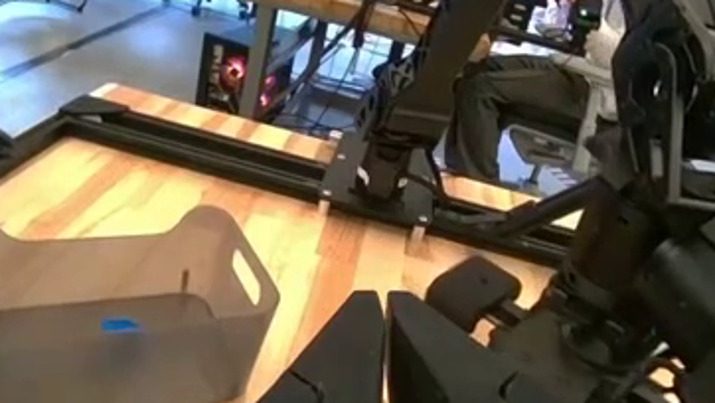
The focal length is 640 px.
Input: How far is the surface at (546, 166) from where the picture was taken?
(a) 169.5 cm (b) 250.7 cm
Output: b
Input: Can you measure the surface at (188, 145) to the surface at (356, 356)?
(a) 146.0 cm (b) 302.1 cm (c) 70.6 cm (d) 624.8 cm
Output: c
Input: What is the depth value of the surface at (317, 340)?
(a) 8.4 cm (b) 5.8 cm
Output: a
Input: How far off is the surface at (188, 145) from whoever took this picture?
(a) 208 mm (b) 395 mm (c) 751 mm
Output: c
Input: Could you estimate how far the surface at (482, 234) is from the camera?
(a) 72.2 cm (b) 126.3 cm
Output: a
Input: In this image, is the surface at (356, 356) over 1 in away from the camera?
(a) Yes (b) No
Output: a
